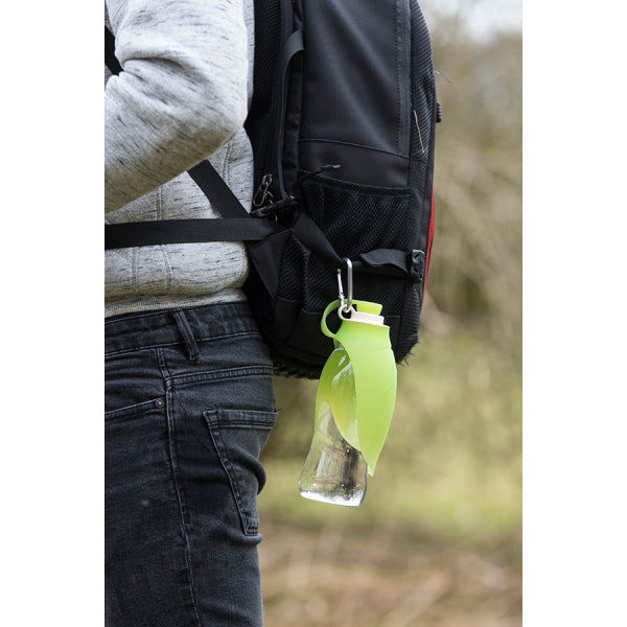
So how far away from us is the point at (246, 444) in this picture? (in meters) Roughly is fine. ~1.40 meters
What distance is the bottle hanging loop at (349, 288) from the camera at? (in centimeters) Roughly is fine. ~144 centimeters
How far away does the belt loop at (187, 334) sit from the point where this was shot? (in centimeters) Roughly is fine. ~137 centimeters
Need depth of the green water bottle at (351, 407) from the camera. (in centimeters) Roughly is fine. ~146 centimeters
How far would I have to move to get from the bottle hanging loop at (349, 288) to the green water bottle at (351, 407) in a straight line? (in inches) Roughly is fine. ~5 inches
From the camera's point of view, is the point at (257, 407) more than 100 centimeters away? yes
